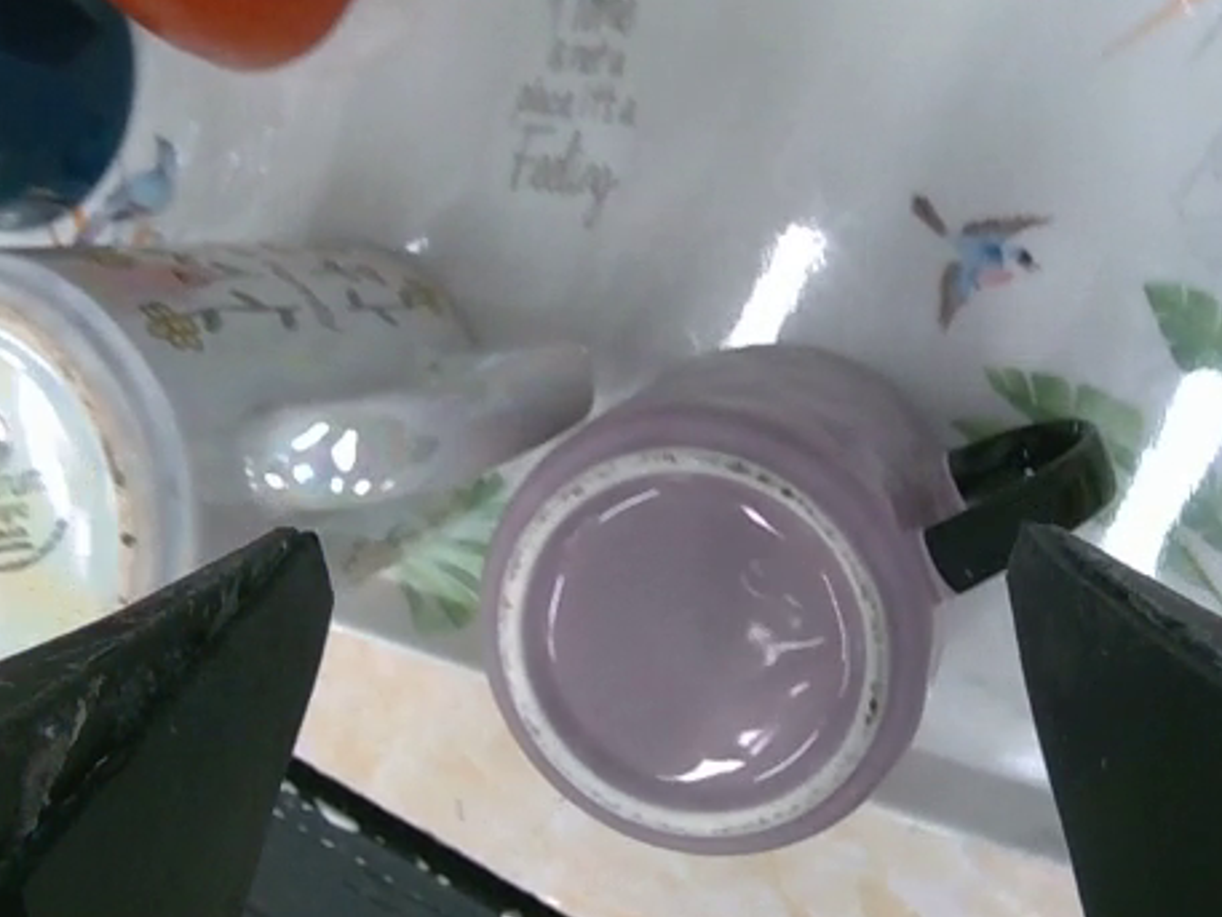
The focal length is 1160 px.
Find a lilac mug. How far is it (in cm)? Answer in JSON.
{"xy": [717, 632], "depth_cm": 20.1}
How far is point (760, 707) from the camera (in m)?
0.200
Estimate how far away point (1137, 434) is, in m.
0.263
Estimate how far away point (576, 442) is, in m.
0.209
